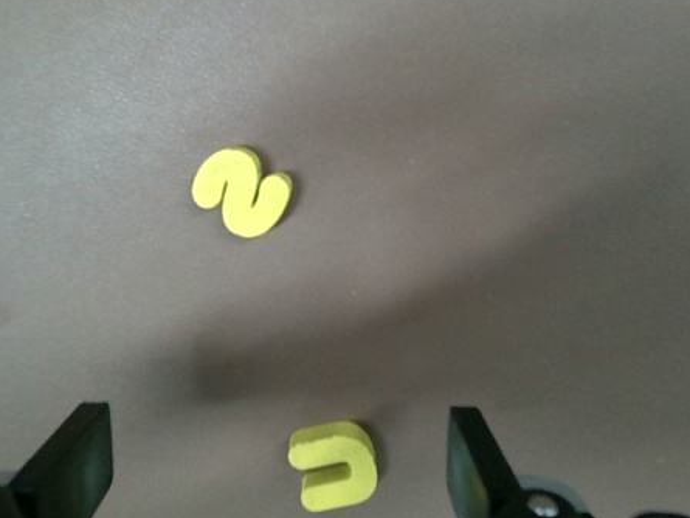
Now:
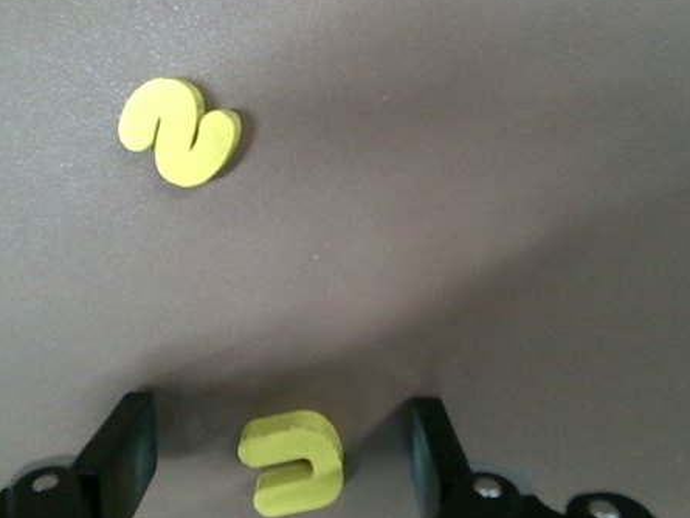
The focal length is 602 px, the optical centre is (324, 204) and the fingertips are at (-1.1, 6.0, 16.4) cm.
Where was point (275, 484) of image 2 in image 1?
[318, 484]
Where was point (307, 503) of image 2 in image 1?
[346, 499]
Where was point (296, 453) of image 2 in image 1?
[337, 457]
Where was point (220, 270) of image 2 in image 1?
[273, 303]
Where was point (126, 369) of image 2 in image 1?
[190, 387]
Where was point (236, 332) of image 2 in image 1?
[285, 355]
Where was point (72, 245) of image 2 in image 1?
[147, 284]
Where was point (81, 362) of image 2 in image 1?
[153, 381]
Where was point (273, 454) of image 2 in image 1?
[317, 459]
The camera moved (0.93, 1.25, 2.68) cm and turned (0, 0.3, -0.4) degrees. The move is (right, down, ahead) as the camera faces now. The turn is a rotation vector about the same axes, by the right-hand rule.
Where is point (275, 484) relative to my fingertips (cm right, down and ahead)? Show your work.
Match in image 1: (318, 484)
Lens distortion: small
Without the rotation = (318, 484) rotated by (0, -0.3, 0.4) degrees = (313, 484)
Disparity in x = 313 - 275 = 38 px
Pixels from centre = 313 - 324 = -11 px
Depth = (focal length × move right - pixels from centre × move ahead) / disparity = (602 × 0.93 - (-11) × 2.68) / 38 = (559.86 - (-29.48)) / 38 = 589.34 / 38 = 15.5 cm
Right of the camera = (x - centre x) × depth / focal length = (275 - 324) × 15.5 / 602 = -1.3 cm
Down from the camera = (y - centre y) × depth / focal length = (484 - 204) × 15.5 / 602 = 7.2 cm
From the fingertips = (right, down, depth) - fingertips = (-1.3, 7.2, 15.5) - (-1.1, 6.0, 16.4) = (-0.2, 1.2, -0.9) cm
Between the fingers? maybe
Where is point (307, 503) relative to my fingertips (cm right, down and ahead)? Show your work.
Match in image 1: (346, 499)
Lens distortion: small
Without the rotation = (346, 499) rotated by (0, -0.3, 0.4) degrees = (341, 499)
Disparity in x = 341 - 307 = 34 px
Pixels from centre = 341 - 324 = 17 px
Depth = (focal length × move right - pixels from centre × move ahead) / disparity = (602 × 0.93 - 17 × 2.68) / 34 = (559.86 - 45.56) / 34 = 514.3 / 34 = 15.1 cm
Right of the camera = (x - centre x) × depth / focal length = (307 - 324) × 15.1 / 602 = -0.4 cm
Down from the camera = (y - centre y) × depth / focal length = (503 - 204) × 15.1 / 602 = 7.5 cm
From the fingertips = (right, down, depth) - fingertips = (-0.4, 7.5, 15.1) - (-1.1, 6.0, 16.4) = (0.7, 1.5, -1.3) cm
Between the fingers? maybe
